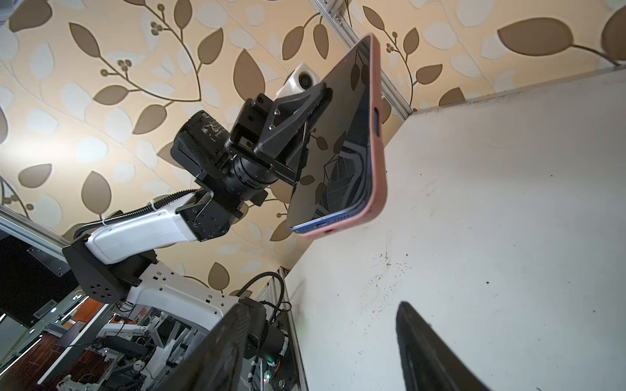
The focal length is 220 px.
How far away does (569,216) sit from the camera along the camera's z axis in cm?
27.2

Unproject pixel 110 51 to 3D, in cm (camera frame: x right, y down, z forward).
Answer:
(-56.7, -34.8, 58.7)

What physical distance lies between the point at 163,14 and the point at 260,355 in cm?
86.2

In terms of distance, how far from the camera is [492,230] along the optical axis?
1.089 ft

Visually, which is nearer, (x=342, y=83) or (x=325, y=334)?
(x=342, y=83)

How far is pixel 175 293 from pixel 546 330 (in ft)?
1.769

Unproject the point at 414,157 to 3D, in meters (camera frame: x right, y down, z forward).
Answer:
(0.260, -0.087, 0.613)

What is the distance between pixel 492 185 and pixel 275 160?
0.375m

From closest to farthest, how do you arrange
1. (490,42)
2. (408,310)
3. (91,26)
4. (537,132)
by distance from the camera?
(408,310) → (537,132) → (490,42) → (91,26)

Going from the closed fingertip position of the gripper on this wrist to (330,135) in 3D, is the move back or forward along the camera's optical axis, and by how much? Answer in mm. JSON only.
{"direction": "forward", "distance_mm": 62}

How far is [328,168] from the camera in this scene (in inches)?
5.44

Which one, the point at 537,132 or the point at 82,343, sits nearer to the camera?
the point at 537,132

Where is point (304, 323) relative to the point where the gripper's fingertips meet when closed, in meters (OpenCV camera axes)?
(-0.038, 0.249, 0.431)

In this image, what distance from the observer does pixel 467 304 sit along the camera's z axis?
0.298 metres

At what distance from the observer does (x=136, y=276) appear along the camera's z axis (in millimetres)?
386

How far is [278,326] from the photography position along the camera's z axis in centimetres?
57.0

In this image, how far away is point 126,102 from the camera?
24.17 inches

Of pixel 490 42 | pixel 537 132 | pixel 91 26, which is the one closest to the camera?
pixel 537 132

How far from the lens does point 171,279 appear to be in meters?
0.420

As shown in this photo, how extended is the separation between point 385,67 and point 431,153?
37.2cm

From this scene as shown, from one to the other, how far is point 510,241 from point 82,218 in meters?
1.000

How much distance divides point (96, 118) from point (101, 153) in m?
0.091

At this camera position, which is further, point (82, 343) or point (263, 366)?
point (82, 343)

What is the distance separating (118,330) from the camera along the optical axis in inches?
39.24

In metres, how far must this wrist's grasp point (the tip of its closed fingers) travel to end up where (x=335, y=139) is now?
0.098

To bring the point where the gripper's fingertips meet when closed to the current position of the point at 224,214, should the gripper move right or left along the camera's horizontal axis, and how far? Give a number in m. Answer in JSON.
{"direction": "left", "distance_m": 0.132}

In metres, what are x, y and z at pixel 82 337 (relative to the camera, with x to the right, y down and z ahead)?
(-0.828, 0.479, 0.762)
